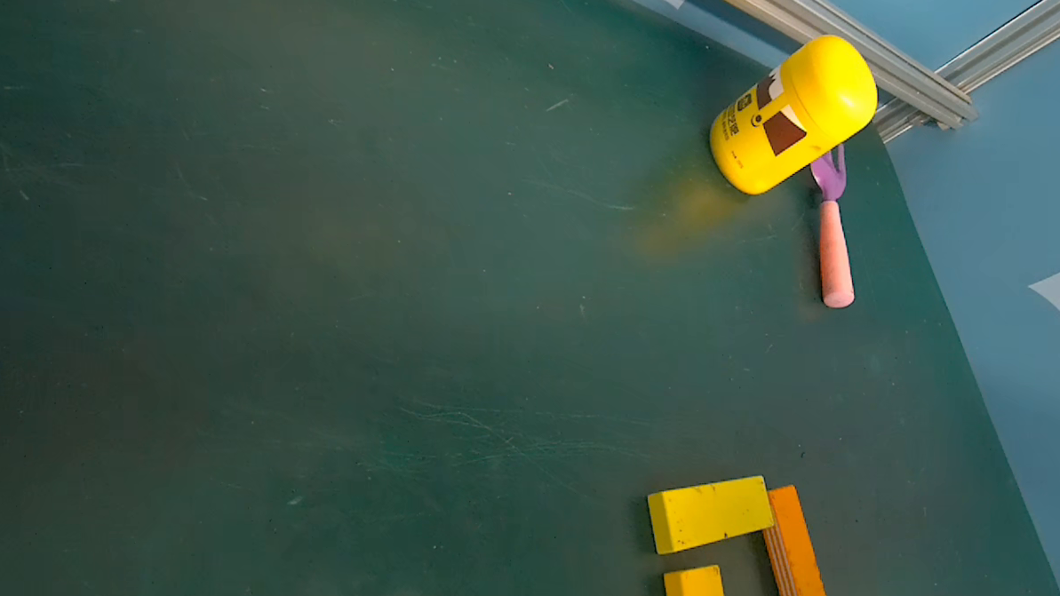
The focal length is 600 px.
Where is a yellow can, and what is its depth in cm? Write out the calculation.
Location: (808, 105)
Edge pixels: (766, 78), (820, 155)
Size in the image = sqrt((820 - 766)**2 + (155 - 78)**2) = 94 px
True size ~ 6.5 cm
Depth = focal length * true size / size in the image = 600 * 6.5 / 94 = 41.5 cm
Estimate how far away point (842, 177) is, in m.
0.567
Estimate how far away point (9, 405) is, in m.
0.180
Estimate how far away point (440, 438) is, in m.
0.259
